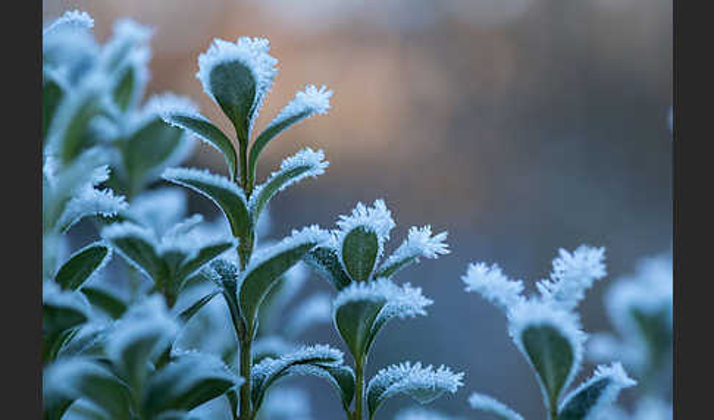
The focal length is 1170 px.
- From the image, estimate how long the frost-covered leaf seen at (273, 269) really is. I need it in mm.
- 21 millimetres
